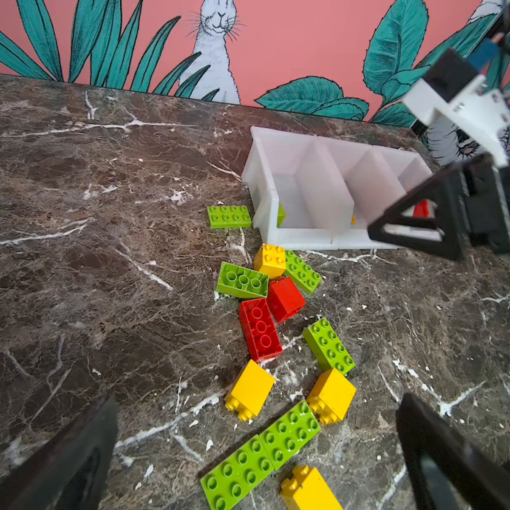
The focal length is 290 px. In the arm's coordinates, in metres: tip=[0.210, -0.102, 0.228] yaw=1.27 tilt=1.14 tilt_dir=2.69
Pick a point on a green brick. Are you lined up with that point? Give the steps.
Green brick: pixel (294, 429)
Spot straight below the gripper: (175, 454)
Error right in the picture ≈ 0.116 m
Error up in the picture ≈ 0.019 m
Picture right, in the arm's axes = (cos(yaw), sin(yaw)) = (cos(1.27), sin(1.27)) = (0.296, 0.955)
Picture up, in the arm's axes = (-sin(yaw), cos(yaw)) = (-0.955, 0.296)
Move = error right × picture right + error up × picture up = 0.116 × (0.296, 0.955) + 0.019 × (-0.955, 0.296) = (0.016, 0.116) m
Target = tip + move = (0.210, -0.102) + (0.016, 0.116) = (0.226, 0.014) m
Length of the move = √(0.016² + 0.116²) = 0.117 m
Lined up (within 0.02 m)? 0.117 ≥ 0.02, so no
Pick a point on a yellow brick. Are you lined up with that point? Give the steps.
Yellow brick: pixel (269, 261)
Spot straight below the gripper: (175, 454)
Error right in the picture ≈ 0.084 m
Error up in the picture ≈ 0.188 m
Picture right, in the arm's axes = (cos(yaw), sin(yaw)) = (cos(1.27), sin(1.27)) = (0.296, 0.955)
Picture up, in the arm's axes = (-sin(yaw), cos(yaw)) = (-0.955, 0.296)
Move = error right × picture right + error up × picture up = 0.084 × (0.296, 0.955) + 0.188 × (-0.955, 0.296) = (-0.155, 0.136) m
Target = tip + move = (0.210, -0.102) + (-0.155, 0.136) = (0.055, 0.034) m
Length of the move = √((-0.155)² + 0.136²) = 0.206 m
Lined up (within 0.02 m)? 0.206 ≥ 0.02, so no
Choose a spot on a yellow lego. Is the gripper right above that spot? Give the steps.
Yellow lego: pixel (246, 397)
Spot straight below the gripper: (175, 454)
Error right in the picture ≈ 0.057 m
Error up in the picture ≈ 0.041 m
Picture right, in the arm's axes = (cos(yaw), sin(yaw)) = (cos(1.27), sin(1.27)) = (0.296, 0.955)
Picture up, in the arm's axes = (-sin(yaw), cos(yaw)) = (-0.955, 0.296)
Move = error right × picture right + error up × picture up = 0.057 × (0.296, 0.955) + 0.041 × (-0.955, 0.296) = (-0.022, 0.067) m
Target = tip + move = (0.210, -0.102) + (-0.022, 0.067) = (0.188, -0.035) m
Length of the move = √((-0.022)² + 0.067²) = 0.071 m
Lined up (within 0.02 m)? 0.071 ≥ 0.02, so no
